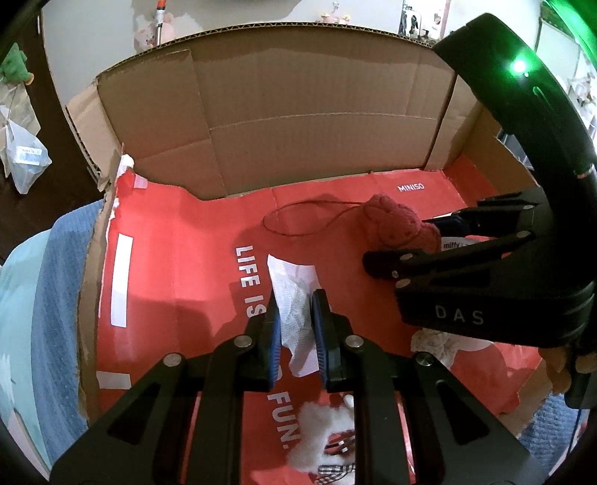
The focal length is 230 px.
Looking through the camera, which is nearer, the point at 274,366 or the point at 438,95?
the point at 274,366

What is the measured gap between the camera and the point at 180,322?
0.388 feet

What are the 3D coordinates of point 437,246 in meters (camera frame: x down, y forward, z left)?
(0.006, 0.134, -0.095)

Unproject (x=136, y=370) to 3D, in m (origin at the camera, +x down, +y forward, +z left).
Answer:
(0.071, 0.085, 0.085)

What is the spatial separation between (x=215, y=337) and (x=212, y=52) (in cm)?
17.2

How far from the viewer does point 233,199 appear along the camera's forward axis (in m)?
0.193

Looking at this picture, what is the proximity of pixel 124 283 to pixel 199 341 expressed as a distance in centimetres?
5.8

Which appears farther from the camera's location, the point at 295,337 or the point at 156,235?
the point at 156,235

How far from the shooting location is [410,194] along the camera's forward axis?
20.5 centimetres

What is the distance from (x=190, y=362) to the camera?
6.7cm

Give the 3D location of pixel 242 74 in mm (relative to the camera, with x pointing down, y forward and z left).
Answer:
(-101, 113, 33)

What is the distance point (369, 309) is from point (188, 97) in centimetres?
18.0

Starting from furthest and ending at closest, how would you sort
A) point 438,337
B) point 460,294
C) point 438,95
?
point 438,95 > point 438,337 > point 460,294

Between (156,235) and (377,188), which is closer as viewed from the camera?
(156,235)

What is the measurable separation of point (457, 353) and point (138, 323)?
0.685 ft

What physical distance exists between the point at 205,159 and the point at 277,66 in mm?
85

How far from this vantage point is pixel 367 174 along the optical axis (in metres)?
0.215

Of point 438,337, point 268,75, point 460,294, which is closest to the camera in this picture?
point 460,294

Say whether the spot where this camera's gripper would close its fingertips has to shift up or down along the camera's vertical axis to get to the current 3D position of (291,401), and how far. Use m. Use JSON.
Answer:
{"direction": "down", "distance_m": 0.060}

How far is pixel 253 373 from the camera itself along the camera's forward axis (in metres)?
0.065

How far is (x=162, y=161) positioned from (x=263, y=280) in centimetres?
11.6

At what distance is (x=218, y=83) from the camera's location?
0.113m

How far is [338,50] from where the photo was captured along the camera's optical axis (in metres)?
0.111

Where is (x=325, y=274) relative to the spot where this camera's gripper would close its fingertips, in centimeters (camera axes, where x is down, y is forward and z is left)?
(-1.0, 2.5, -2.1)

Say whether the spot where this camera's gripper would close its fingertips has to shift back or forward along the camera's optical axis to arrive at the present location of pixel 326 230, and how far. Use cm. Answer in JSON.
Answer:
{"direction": "forward", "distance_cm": 4.6}

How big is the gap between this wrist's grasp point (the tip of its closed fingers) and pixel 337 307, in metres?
0.031

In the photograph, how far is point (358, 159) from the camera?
0.198 metres
